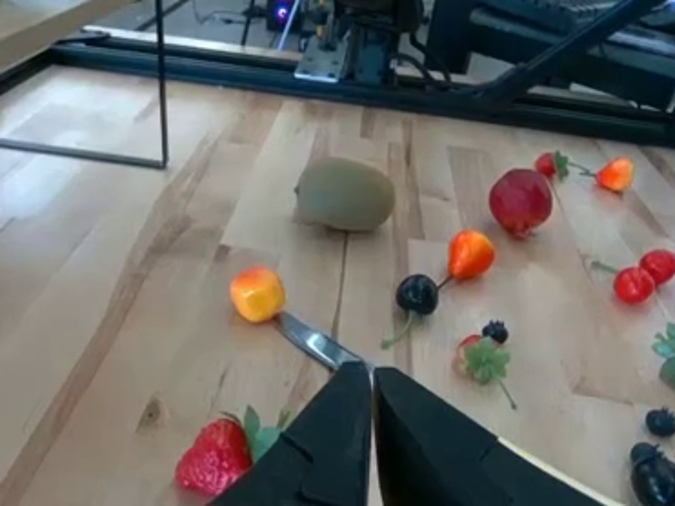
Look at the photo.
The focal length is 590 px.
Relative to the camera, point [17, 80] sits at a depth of 620 mm.
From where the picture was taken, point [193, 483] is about 233 mm away.
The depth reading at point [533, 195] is 448 mm.
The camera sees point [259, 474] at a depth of 64 mm.
